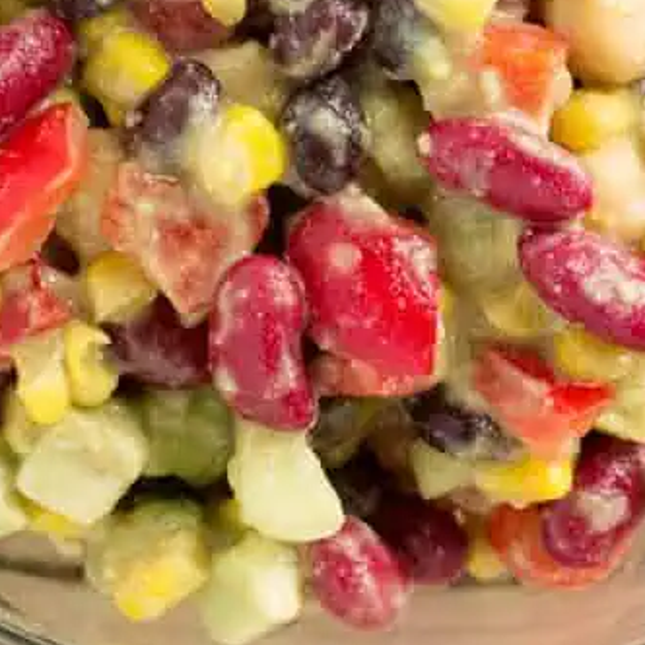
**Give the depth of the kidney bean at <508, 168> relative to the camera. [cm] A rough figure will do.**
29 cm.

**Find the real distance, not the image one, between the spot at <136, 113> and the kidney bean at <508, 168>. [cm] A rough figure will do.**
4 cm.

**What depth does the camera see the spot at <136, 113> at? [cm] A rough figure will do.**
30 cm.

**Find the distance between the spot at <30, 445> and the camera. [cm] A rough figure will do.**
32 cm.

